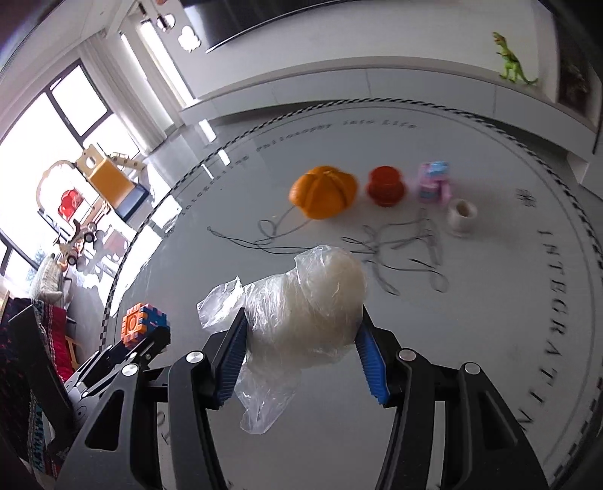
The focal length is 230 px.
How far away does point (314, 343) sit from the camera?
0.110 m

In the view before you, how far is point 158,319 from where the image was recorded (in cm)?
18.3

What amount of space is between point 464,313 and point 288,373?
14.6 cm

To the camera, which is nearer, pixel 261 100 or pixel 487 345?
pixel 487 345

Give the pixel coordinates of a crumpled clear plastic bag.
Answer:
(305, 313)

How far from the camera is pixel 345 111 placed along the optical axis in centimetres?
40.1

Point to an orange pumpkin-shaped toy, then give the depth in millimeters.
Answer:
[324,192], 217 millimeters

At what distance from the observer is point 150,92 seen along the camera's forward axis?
2053 mm

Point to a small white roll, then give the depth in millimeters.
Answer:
[464,217], 170 millimeters

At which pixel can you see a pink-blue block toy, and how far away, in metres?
(433, 183), 0.202 metres

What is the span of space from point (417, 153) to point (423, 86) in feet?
2.882

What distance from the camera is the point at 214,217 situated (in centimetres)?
32.1

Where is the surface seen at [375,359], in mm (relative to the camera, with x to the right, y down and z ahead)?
(28, 39, 77)

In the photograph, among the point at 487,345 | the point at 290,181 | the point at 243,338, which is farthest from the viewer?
the point at 290,181

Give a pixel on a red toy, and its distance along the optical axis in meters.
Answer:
[386, 187], 0.213 meters

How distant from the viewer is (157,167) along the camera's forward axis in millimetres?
2059

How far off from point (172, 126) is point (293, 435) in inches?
147.62

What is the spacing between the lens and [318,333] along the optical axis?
0.110 meters

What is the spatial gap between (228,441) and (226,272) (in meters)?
0.181

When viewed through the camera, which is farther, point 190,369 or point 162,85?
point 162,85

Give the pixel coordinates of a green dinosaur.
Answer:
(513, 60)

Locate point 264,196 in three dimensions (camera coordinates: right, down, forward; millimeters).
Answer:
(-52, -80, 309)

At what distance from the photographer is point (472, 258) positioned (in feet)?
0.565
